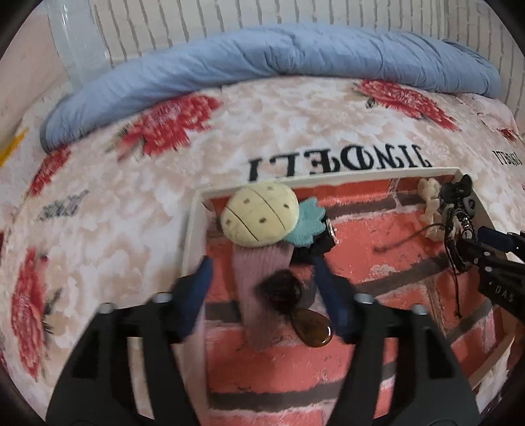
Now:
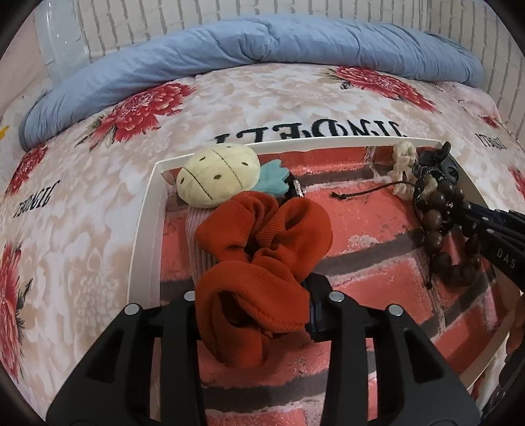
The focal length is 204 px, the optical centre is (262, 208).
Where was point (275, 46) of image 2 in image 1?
[301, 59]
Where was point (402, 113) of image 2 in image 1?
[424, 135]
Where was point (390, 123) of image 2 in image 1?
[413, 147]
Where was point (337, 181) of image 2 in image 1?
[364, 212]
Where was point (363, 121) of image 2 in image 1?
[387, 147]
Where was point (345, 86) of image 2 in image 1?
[370, 104]
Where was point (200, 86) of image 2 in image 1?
[228, 99]
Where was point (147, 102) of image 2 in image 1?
[175, 115]
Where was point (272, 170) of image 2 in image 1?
[310, 210]
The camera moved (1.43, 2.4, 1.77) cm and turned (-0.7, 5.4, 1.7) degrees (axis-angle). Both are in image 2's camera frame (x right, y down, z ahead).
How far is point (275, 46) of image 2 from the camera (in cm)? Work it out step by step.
Match in image 1: (301, 59)
Lens distortion: too large to triangulate
Depth: about 38.6 cm
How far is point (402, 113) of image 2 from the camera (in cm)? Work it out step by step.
Match in image 1: (424, 135)
Lens distortion: too large to triangulate
Depth: about 26.1 cm
